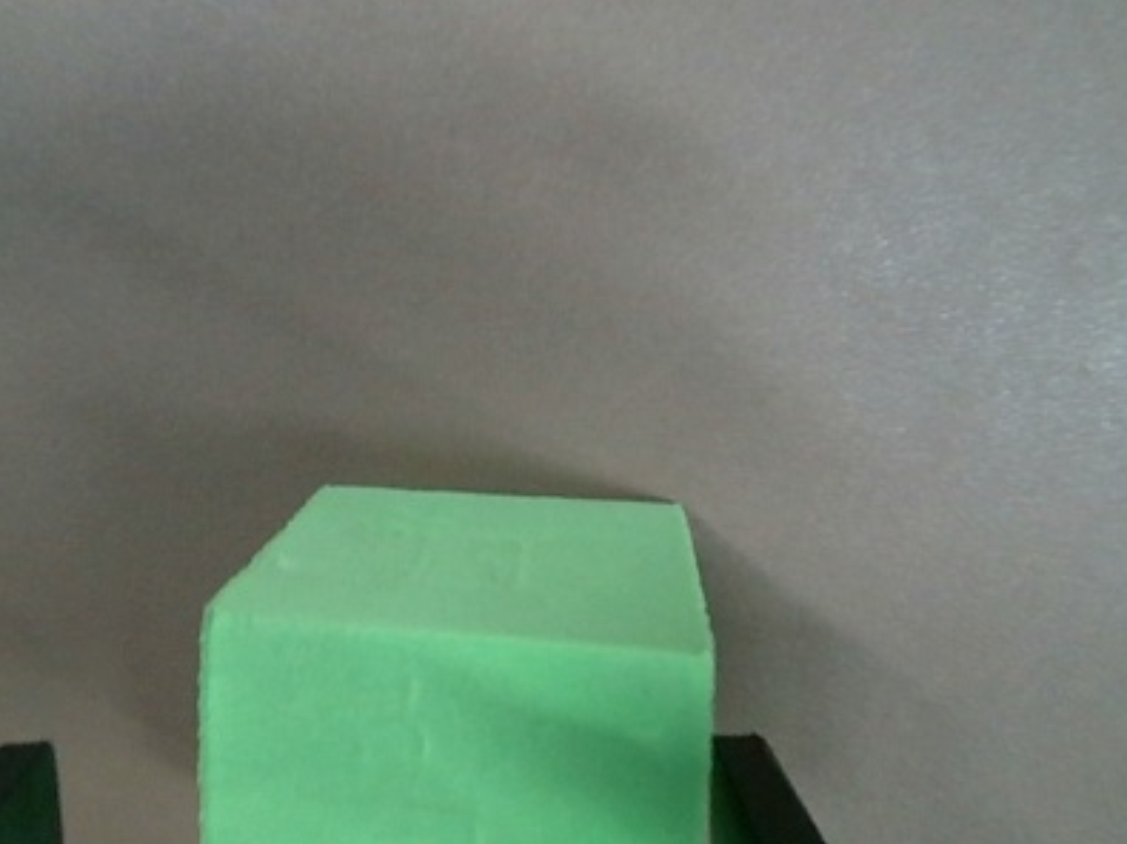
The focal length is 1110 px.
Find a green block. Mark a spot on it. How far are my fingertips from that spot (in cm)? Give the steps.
Where the fingertips would meet: pixel (387, 754), depth ≈ 16.4 cm
Green block: pixel (457, 688), depth ≈ 11.9 cm
Ahead = object depth - fingertip depth = 11.9 - 16.4 = -4.5 cm
Right of the fingertips ≈ 1.1 cm
Down from the fingertips ≈ -2.3 cm
Distance = √(ahead² + right² + down²) = √((-4.5)² + 1.1² + (-2.3)²) = 5.2 cm
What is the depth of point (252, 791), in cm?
12.4
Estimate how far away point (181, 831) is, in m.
0.196
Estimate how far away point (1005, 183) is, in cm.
15.9
